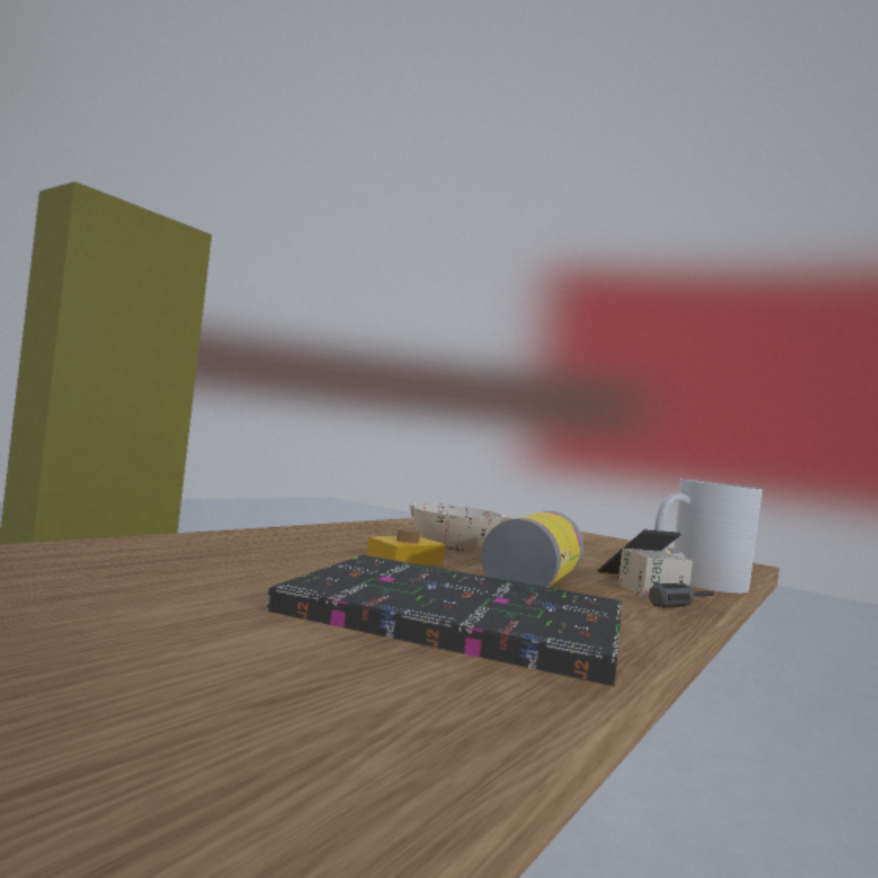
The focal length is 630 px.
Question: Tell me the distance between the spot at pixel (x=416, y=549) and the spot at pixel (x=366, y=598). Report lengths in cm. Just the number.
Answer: 21.0

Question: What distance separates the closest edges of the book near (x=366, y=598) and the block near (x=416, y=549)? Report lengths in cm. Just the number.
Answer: 4.7

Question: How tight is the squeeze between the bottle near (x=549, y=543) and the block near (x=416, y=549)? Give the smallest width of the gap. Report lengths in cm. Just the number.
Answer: 6.8

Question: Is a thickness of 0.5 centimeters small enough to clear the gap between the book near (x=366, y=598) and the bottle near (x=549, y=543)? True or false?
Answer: True.

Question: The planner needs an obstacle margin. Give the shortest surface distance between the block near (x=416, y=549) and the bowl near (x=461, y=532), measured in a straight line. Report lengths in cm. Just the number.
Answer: 4.3

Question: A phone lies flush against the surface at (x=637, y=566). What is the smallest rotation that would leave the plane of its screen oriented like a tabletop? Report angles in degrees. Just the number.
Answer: 90

